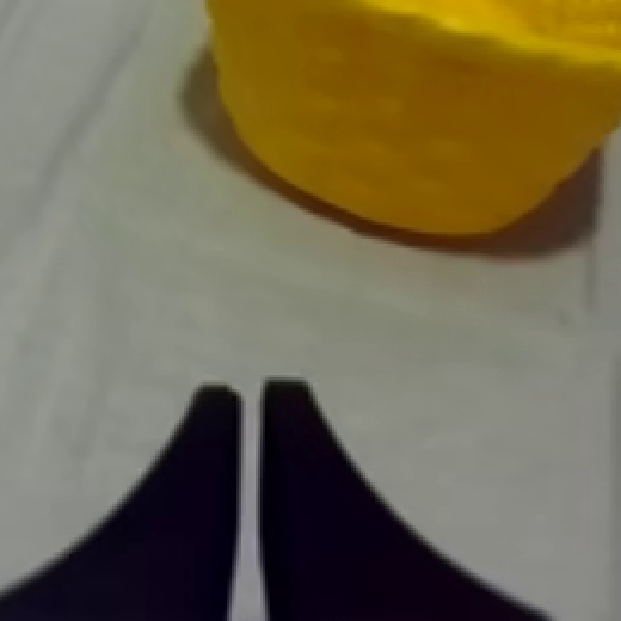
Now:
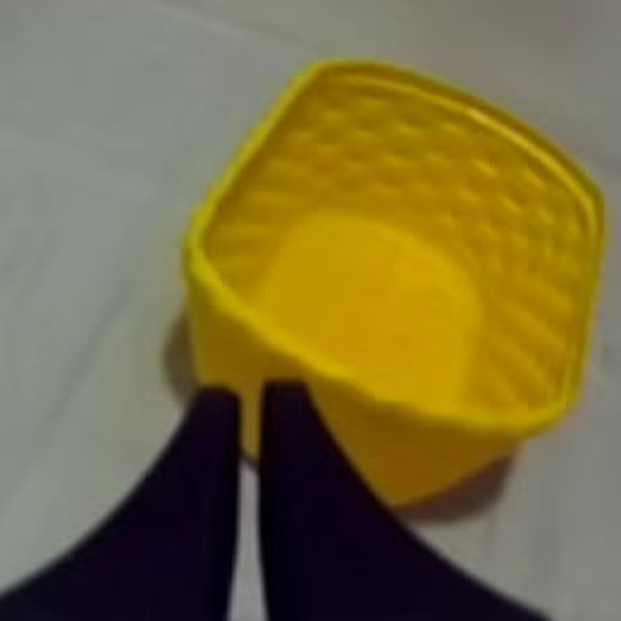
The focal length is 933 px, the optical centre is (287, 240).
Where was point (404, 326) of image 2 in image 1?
hidden
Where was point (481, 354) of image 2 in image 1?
hidden
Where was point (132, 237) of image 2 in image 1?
out of view
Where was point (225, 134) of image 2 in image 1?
out of view
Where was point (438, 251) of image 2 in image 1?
out of view
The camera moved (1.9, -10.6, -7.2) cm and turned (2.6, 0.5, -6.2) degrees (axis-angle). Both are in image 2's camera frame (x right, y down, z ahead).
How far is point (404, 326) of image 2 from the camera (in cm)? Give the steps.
In image 1: hidden, so can't triangulate
Depth by eye: about 51.9 cm
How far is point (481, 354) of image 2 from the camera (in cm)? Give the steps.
In image 1: hidden, so can't triangulate
Depth by eye: about 50.8 cm
